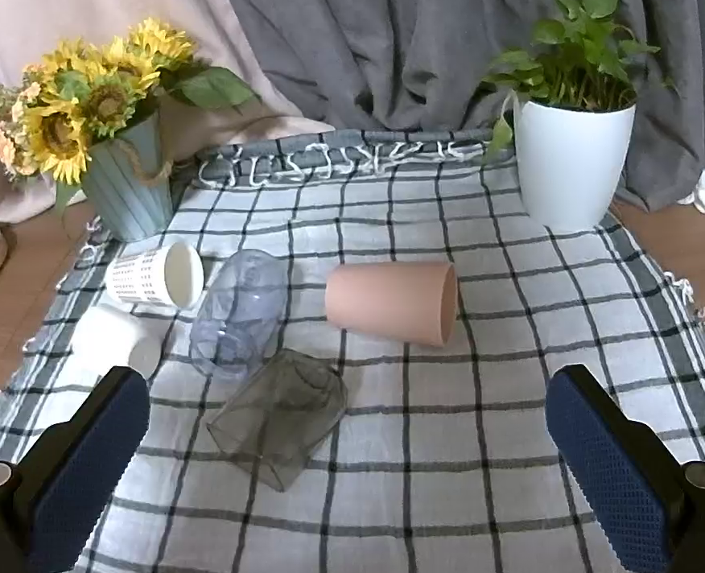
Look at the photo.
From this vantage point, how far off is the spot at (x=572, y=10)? 41.4 centimetres
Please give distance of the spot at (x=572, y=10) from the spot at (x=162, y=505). 59.1 centimetres
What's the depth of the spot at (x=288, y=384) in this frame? 41.1 centimetres
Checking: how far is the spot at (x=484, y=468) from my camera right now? 33.9 centimetres
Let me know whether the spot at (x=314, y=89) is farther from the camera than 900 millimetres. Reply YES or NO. NO
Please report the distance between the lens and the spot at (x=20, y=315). 53.6 centimetres
